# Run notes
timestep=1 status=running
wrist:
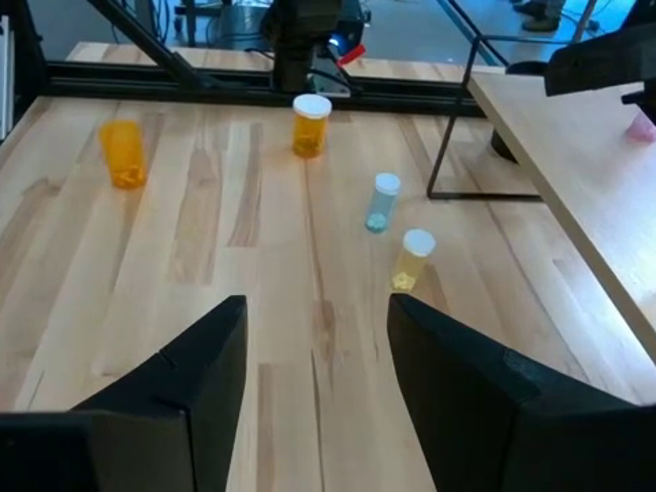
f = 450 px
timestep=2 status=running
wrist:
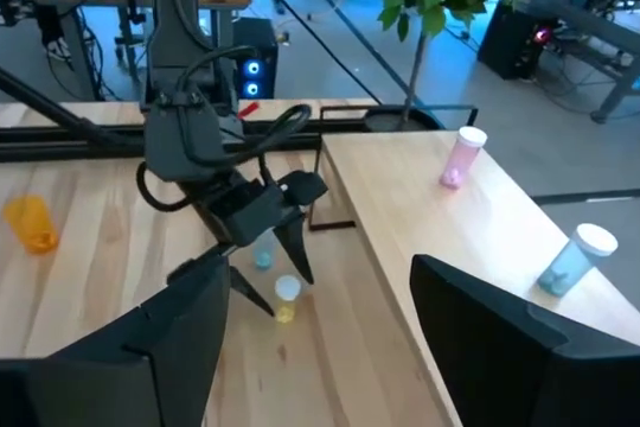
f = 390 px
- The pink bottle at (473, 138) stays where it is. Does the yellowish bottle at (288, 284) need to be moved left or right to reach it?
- Right.
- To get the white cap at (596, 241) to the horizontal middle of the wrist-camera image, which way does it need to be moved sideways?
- Left.
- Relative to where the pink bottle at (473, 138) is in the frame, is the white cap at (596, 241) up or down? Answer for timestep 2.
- Down.
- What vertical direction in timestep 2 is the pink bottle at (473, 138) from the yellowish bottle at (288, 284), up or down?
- Up.
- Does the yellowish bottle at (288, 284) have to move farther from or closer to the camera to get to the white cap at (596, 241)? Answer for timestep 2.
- Closer.
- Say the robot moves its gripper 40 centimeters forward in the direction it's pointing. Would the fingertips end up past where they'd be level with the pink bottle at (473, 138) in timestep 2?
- Yes.
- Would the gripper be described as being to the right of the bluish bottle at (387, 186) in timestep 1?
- No.
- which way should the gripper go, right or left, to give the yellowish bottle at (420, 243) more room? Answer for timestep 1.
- Left.
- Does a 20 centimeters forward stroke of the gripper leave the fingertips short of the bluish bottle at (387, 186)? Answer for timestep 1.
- Yes.
